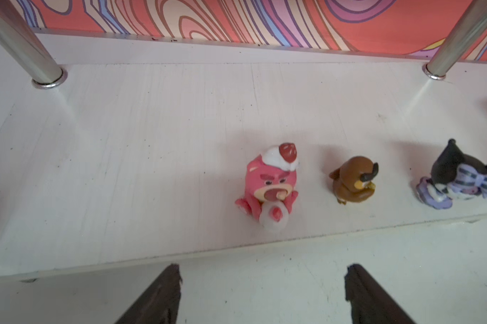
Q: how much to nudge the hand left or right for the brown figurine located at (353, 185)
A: To line the gripper up with the brown figurine located at (353, 185), it needs to move 6.9 centimetres right.
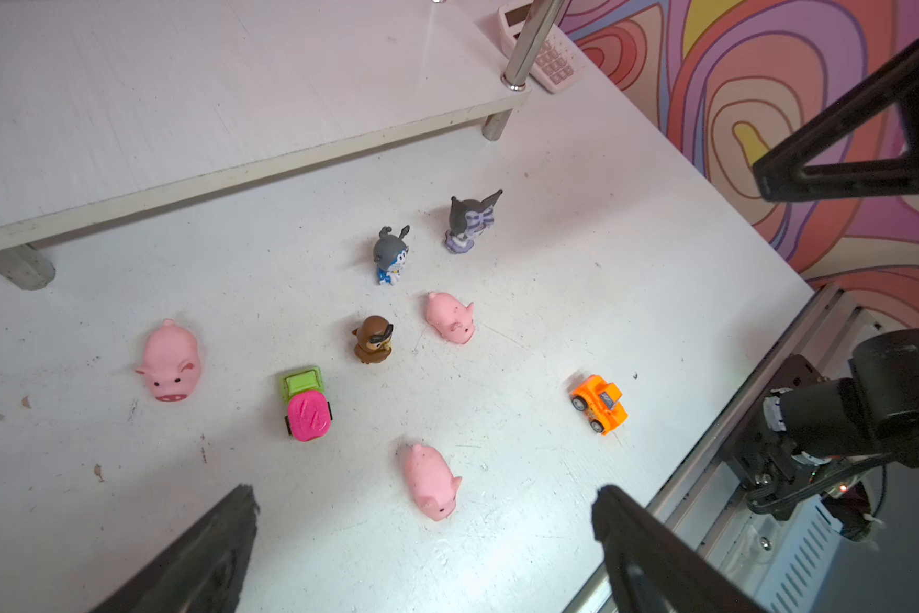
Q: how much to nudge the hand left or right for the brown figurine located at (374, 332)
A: To line the gripper up with the brown figurine located at (374, 332), it needs to move 3.5 centimetres left.
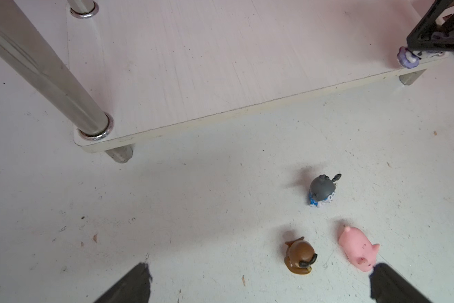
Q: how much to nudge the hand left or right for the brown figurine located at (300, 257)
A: To line the gripper up with the brown figurine located at (300, 257), it needs to move 4.1 centimetres right.
